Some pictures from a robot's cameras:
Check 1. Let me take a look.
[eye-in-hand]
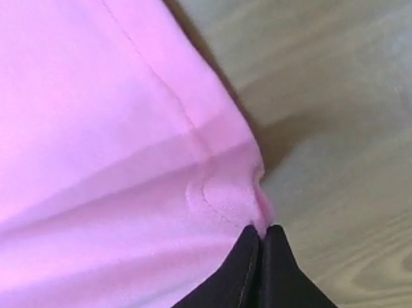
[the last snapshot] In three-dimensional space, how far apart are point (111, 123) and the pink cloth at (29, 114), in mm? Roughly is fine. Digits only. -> 29
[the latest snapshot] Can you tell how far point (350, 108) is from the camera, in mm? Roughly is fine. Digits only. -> 171
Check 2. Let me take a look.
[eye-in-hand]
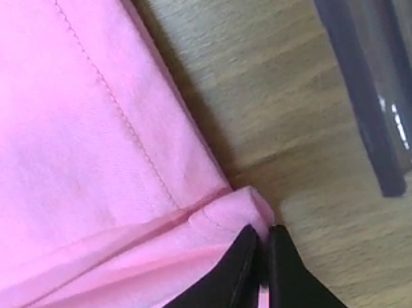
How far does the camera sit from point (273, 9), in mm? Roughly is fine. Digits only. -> 144
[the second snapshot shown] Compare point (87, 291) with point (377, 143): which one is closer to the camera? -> point (377, 143)
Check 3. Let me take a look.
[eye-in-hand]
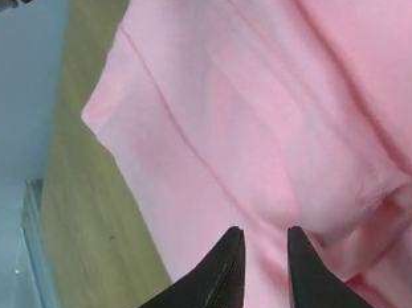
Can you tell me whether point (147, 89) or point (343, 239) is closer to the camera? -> point (343, 239)
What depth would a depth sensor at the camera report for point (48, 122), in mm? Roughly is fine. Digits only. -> 583
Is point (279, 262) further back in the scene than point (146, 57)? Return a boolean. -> False
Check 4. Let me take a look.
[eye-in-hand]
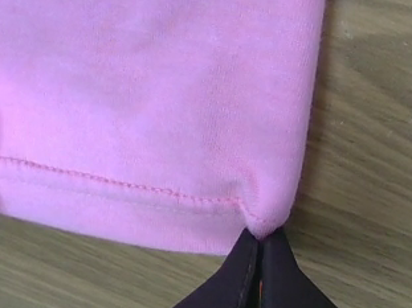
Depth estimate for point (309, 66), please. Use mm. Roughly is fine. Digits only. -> 114
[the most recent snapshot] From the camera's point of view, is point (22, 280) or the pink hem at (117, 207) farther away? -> point (22, 280)
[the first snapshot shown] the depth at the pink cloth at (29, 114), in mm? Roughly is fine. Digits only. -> 193
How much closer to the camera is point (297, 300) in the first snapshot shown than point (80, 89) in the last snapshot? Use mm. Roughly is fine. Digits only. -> 51
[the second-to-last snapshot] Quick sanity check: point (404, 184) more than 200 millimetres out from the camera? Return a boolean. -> False
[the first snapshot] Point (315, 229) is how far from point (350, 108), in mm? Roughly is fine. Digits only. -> 50
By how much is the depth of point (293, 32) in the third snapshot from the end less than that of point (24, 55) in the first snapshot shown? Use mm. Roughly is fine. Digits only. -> 39
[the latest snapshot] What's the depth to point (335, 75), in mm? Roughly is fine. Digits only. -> 117
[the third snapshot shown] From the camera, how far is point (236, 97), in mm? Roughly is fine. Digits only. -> 215
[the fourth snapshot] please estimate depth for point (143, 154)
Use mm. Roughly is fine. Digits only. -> 144
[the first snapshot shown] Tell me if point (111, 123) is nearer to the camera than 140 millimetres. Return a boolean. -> False
